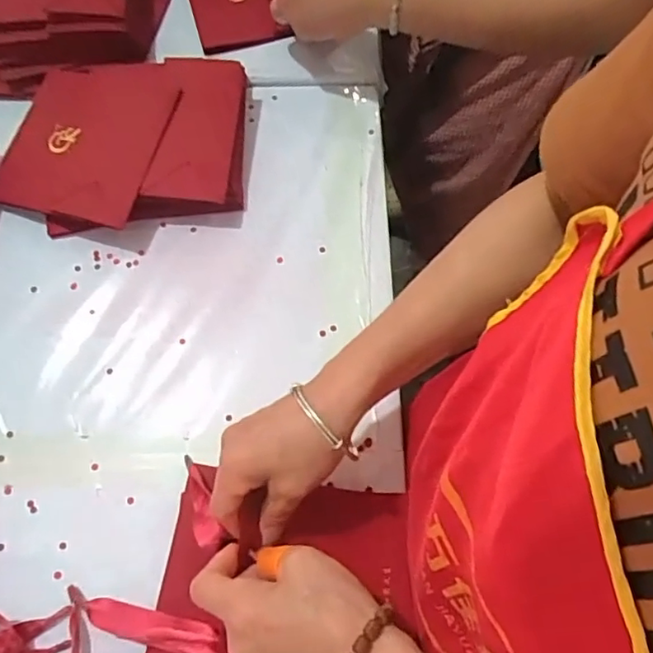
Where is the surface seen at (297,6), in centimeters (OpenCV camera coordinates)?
(-2.4, -26.6, 48.2)

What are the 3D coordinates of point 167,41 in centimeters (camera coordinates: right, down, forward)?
(-15.8, -28.3, 57.5)

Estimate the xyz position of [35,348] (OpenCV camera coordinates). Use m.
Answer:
(-0.238, 0.018, 0.465)

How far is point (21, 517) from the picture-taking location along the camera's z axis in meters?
0.418

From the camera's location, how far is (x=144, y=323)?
46.9cm

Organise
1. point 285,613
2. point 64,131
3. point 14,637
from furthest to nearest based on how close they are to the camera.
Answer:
1. point 64,131
2. point 14,637
3. point 285,613

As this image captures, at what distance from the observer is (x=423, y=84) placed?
65.9cm

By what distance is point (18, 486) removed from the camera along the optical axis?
1.396 ft

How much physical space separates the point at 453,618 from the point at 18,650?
0.289m

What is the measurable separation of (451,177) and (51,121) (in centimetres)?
45.3

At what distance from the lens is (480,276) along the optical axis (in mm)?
333

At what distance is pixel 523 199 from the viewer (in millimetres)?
348

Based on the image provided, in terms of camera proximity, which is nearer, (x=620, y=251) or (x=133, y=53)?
(x=620, y=251)

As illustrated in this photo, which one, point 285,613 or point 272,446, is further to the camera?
point 272,446

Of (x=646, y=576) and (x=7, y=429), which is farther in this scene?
(x=7, y=429)

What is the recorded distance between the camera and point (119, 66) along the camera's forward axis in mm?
531

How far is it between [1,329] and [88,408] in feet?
0.346

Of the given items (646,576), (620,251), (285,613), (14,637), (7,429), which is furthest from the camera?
(7,429)

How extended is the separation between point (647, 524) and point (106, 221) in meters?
0.437

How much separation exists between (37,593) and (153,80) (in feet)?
1.407

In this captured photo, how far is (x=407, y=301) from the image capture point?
13.39 inches

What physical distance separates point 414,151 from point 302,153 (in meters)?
0.254

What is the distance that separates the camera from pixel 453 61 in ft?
2.015
